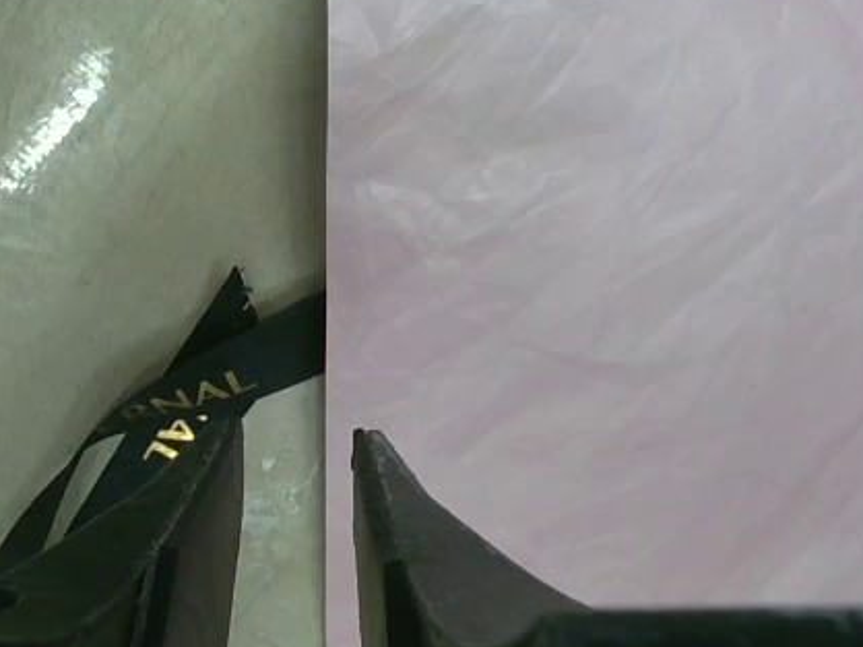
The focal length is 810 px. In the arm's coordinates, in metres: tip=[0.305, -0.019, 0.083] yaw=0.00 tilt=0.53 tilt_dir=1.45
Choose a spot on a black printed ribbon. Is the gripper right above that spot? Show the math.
Black printed ribbon: at (238, 358)
Where the gripper would land: (290, 329)
Gap right in the picture ≈ -0.014 m
Gap up in the picture ≈ -0.007 m
Picture right, in the arm's axes = (cos(yaw), sin(yaw)) = (cos(0.00), sin(0.00)) = (1.000, 0.000)
Picture up, in the arm's axes = (-sin(yaw), cos(yaw)) = (0.000, 1.000)
Move = gap right × picture right + gap up × picture up = -0.014 × (1.000, 0.000) + (-0.007) × (0.000, 1.000) = (-0.014, -0.007) m
New position = tip + move = (0.305, -0.019) + (-0.014, -0.007) = (0.291, -0.026) m
Distance to move = √((-0.014)² + (-0.007)²) = 0.016 m
Lined up (within 0.02 m)? 0.016 < 0.02, so yes
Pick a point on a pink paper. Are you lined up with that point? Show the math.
Pink paper: at (661, 54)
Where the gripper would land: (290, 329)
Gap right in the picture ≈ 0.087 m
Gap up in the picture ≈ 0.068 m
Picture right, in the arm's axes = (cos(yaw), sin(yaw)) = (cos(0.00), sin(0.00)) = (1.000, 0.000)
Picture up, in the arm's axes = (-sin(yaw), cos(yaw)) = (0.000, 1.000)
Move = gap right × picture right + gap up × picture up = 0.087 × (1.000, 0.000) + 0.068 × (0.000, 1.000) = (0.087, 0.068) m
New position = tip + move = (0.305, -0.019) + (0.087, 0.068) = (0.392, 0.049) m
Distance to move = √(0.087² + 0.068²) = 0.110 m
Lined up (within 0.02 m)? 0.110 ≥ 0.02, so no
